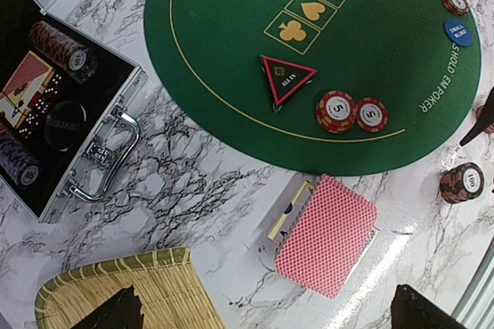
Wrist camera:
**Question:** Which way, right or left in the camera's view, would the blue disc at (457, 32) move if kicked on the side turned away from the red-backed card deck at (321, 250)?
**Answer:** left

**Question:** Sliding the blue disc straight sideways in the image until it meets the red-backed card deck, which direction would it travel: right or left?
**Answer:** left

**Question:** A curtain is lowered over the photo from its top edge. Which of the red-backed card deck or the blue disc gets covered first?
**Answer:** the blue disc

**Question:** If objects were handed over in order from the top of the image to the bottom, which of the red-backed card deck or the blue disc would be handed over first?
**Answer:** the blue disc

